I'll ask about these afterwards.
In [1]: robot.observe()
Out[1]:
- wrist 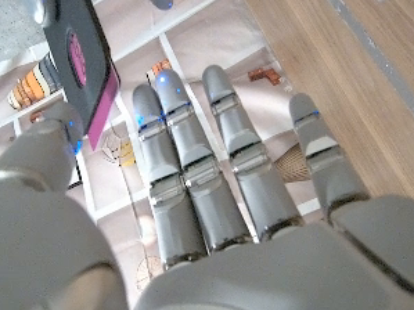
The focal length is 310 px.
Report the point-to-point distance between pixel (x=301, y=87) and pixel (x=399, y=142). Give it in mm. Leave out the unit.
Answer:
257
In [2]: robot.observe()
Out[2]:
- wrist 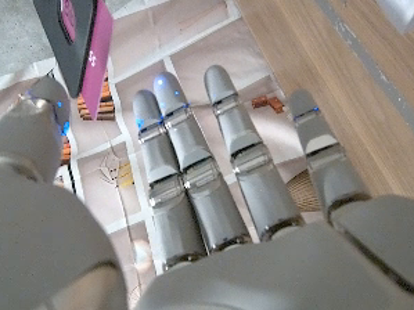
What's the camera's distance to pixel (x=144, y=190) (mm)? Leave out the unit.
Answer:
627
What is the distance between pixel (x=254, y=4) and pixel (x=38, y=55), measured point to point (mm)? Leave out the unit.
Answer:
713
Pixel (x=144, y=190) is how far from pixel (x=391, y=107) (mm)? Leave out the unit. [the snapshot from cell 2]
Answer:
451
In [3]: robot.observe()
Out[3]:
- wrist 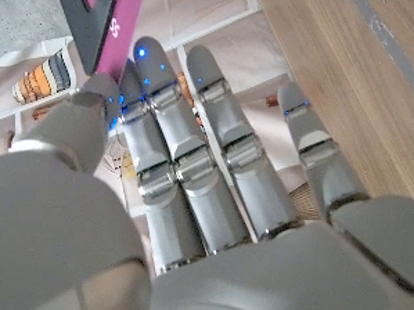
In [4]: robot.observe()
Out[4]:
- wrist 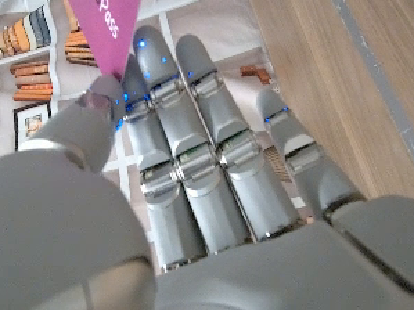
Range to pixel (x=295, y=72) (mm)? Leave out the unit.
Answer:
530
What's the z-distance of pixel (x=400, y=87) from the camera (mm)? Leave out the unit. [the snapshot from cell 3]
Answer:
319
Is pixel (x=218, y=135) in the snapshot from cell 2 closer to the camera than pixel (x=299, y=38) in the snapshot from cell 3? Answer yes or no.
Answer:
no
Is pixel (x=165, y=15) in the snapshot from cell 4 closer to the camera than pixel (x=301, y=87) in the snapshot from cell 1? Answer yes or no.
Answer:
no
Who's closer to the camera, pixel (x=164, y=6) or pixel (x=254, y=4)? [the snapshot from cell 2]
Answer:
pixel (x=254, y=4)
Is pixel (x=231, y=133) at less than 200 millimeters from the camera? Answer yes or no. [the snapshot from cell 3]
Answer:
yes
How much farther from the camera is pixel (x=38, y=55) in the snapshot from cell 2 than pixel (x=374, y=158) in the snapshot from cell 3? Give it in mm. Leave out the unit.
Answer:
555
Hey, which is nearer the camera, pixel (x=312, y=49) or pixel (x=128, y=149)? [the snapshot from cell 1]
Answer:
pixel (x=312, y=49)
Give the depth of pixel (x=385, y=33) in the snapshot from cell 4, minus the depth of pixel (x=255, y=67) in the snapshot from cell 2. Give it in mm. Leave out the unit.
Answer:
-406
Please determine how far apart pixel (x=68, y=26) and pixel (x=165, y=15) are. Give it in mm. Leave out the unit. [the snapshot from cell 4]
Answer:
260
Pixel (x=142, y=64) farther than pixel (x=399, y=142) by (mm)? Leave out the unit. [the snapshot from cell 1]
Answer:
417
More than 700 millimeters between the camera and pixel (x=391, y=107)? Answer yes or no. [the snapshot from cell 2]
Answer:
no
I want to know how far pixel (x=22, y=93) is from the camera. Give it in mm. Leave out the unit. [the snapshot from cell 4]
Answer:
725
